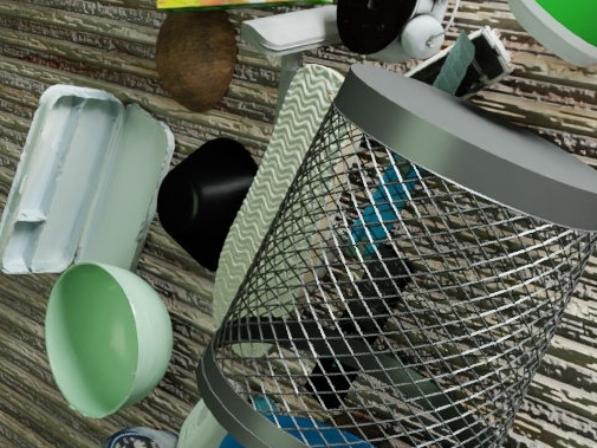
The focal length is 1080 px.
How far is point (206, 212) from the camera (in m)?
0.961
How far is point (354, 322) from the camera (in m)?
0.881
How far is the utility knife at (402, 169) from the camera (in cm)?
81.8
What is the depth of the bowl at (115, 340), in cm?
105.6
